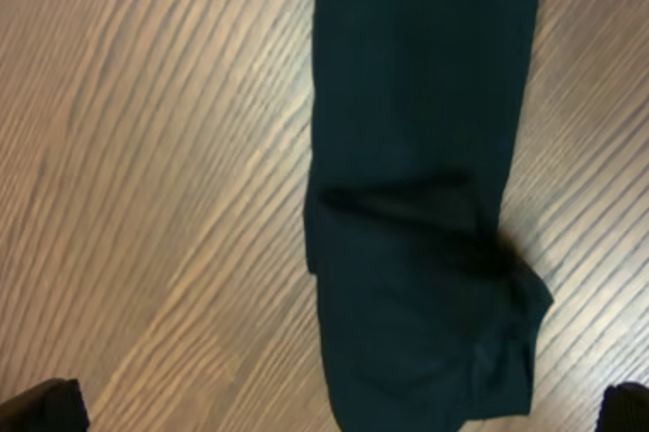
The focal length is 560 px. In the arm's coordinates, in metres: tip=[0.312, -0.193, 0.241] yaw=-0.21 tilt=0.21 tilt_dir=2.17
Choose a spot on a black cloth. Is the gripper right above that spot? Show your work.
Black cloth: pixel (434, 301)
Where the gripper would land: (404, 151)
Gap right in the image ≈ 0.022 m
Gap up in the image ≈ -0.089 m
Image right, in the arm's axes = (cos(yaw), sin(yaw)) = (cos(-0.21), sin(-0.21)) = (0.978, -0.208)
Image up, in the arm's axes = (-sin(yaw), cos(yaw)) = (0.208, 0.978)
Move = gap right × image right + gap up × image up = 0.022 × (0.978, -0.208) + (-0.089) × (0.208, 0.978) = (0.003, -0.092) m
Goal = tip + move = (0.312, -0.193) + (0.003, -0.092) = (0.315, -0.285) m
Length of the move = √(0.003² + (-0.092)²) = 0.092 m
Lined up (within 0.02 m)? 0.092 ≥ 0.02, so no
